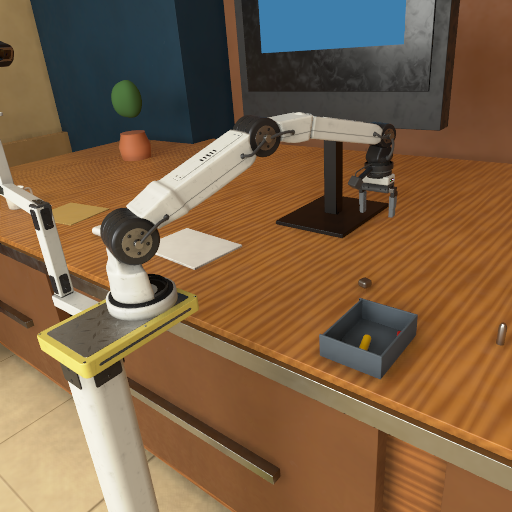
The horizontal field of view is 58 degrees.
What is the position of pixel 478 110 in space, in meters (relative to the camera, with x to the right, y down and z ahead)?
(1.153, -0.754, 2.395)

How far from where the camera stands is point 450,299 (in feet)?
3.78

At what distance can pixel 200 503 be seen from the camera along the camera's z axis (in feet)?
5.38

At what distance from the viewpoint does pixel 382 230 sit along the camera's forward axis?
1.58 metres

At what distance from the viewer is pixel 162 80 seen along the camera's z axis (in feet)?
10.53

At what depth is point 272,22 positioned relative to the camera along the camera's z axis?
5.118 feet

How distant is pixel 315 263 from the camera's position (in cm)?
139.3

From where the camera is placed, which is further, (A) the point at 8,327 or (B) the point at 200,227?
(A) the point at 8,327

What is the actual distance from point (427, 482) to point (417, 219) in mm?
953

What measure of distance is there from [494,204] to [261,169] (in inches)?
45.86

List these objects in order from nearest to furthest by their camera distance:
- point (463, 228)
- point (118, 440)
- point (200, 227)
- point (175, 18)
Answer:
point (118, 440), point (463, 228), point (200, 227), point (175, 18)

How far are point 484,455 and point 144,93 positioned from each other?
10.676 ft

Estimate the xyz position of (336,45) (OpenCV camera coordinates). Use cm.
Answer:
(25.2, -66.0, 144.9)

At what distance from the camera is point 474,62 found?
91.55 inches

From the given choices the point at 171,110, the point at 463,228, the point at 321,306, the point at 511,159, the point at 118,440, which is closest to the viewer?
the point at 118,440

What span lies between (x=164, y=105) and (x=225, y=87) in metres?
0.47

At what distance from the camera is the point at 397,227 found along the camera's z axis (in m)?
1.60

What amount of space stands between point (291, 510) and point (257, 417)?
28.5 cm

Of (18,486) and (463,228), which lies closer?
(463,228)

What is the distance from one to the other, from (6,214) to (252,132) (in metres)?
1.64

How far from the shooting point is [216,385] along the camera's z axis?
1208 millimetres

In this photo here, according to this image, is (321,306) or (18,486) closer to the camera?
(321,306)

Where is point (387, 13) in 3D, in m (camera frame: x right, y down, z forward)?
(0.375, -0.692, 1.319)
